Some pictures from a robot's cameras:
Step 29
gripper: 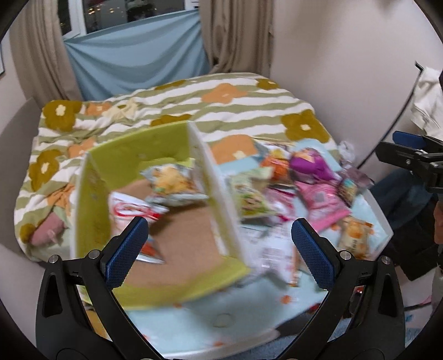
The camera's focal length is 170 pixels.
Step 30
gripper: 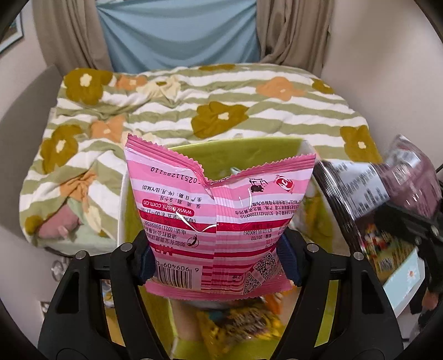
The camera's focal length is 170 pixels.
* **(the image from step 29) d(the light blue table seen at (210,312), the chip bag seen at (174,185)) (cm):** 25.2
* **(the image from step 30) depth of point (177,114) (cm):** 71.3
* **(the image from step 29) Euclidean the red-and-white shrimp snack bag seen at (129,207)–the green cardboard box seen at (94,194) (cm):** 10.5
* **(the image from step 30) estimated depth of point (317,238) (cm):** 20.8
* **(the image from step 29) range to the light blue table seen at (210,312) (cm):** 22.7
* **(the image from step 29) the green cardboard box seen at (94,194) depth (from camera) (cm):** 28.5
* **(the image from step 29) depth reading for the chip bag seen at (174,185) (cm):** 31.3
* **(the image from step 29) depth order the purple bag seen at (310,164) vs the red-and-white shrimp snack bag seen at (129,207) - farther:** purple bag
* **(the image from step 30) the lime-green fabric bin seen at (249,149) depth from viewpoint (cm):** 24.0
